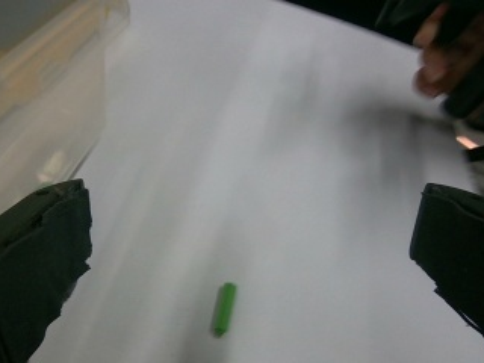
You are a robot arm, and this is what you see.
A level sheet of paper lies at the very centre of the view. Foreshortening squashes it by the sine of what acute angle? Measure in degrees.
50
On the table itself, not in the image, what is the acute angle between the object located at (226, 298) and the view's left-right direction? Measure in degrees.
79
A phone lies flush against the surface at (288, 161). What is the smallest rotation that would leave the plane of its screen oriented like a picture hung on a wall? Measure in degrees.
90
